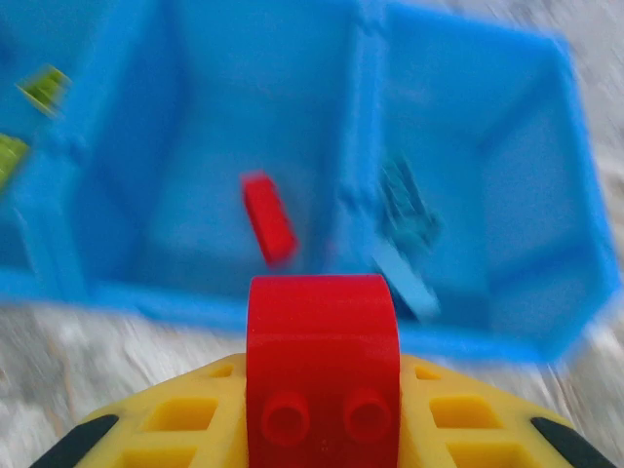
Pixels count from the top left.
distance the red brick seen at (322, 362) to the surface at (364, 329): 1.0 cm
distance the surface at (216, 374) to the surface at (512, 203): 29.1 cm
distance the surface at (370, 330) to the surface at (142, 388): 23.8 cm
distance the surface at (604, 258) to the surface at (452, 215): 13.4 cm
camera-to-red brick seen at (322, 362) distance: 7.0 cm
